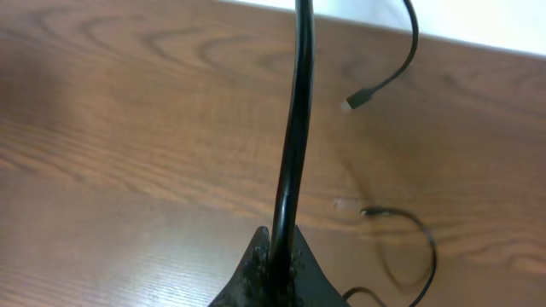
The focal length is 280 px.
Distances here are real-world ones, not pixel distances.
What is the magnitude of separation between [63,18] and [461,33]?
2.184 feet

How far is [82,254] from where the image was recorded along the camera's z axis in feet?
1.275

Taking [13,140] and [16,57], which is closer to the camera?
[13,140]

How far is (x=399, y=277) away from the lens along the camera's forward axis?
38.8cm

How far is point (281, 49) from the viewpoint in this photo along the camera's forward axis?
0.457 metres

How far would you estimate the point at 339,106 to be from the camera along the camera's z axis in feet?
1.437

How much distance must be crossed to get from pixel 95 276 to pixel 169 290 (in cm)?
10.6

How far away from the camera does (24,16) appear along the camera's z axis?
46.3 cm

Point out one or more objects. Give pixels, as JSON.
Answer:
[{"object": "black cable", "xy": [293, 128]}]

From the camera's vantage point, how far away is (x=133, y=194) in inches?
15.99

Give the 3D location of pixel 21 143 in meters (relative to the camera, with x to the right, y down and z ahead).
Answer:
(-0.380, -0.013, 0.419)

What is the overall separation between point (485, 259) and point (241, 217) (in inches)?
14.08

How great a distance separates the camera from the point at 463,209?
408 millimetres

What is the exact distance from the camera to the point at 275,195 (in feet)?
1.340

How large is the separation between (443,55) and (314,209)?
337mm

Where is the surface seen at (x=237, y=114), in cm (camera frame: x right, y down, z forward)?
(-5.1, -5.8, 43.3)

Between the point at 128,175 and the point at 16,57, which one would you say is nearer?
the point at 128,175
